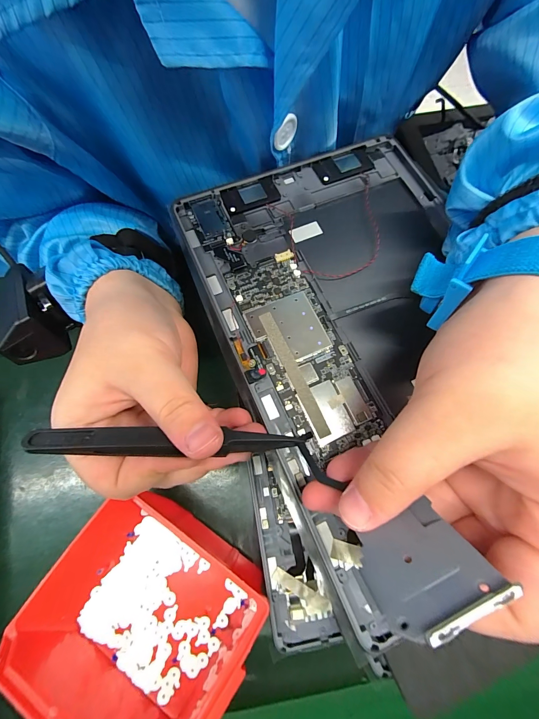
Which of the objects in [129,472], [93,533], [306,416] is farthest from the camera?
[93,533]

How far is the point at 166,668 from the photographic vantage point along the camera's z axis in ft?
0.73

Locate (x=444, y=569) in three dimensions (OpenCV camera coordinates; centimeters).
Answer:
(4.8, 5.7, 8.5)

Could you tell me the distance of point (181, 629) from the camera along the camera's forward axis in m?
0.23

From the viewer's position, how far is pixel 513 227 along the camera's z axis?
0.12m

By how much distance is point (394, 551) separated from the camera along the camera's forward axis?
0.310ft

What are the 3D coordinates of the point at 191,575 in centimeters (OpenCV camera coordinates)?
(-6.1, 16.8, 24.1)

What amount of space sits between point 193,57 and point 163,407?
0.16m

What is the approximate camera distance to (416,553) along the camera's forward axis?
0.09 meters

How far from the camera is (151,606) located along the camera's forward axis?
234 millimetres

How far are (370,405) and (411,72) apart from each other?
0.22 meters

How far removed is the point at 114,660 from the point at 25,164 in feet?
1.09

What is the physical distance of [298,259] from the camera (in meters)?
0.19

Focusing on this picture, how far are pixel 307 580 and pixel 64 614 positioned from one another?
7.03 inches

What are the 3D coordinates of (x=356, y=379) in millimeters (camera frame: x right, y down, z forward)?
(47, 11, 168)

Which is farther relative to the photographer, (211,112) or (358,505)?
(211,112)

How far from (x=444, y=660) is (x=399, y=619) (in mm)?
129

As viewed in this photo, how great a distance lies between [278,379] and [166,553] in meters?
0.18

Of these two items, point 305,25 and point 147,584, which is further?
point 147,584

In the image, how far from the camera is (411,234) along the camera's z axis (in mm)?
208

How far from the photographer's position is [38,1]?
12.5 centimetres

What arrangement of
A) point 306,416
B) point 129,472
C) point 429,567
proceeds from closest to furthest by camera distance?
point 429,567
point 129,472
point 306,416
